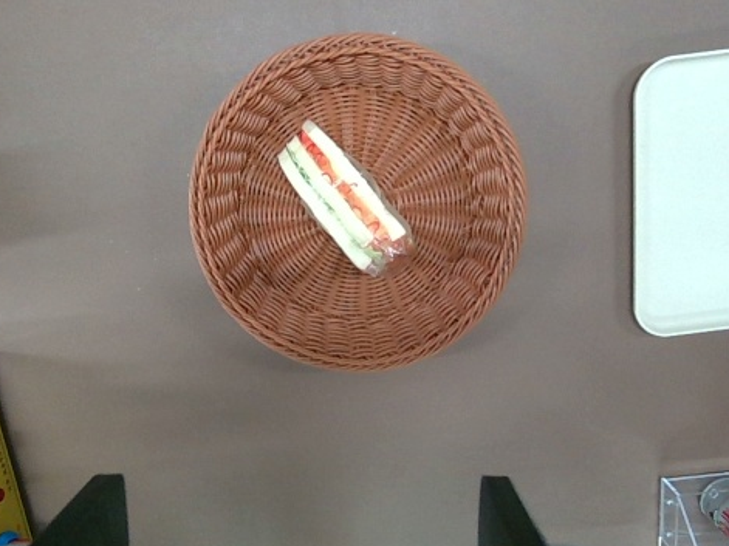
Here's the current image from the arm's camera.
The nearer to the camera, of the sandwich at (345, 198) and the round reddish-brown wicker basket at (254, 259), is the sandwich.
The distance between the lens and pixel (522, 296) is 23.6 in.
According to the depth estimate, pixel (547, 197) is 22.8 in from the camera.
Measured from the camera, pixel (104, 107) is 21.7 in away.
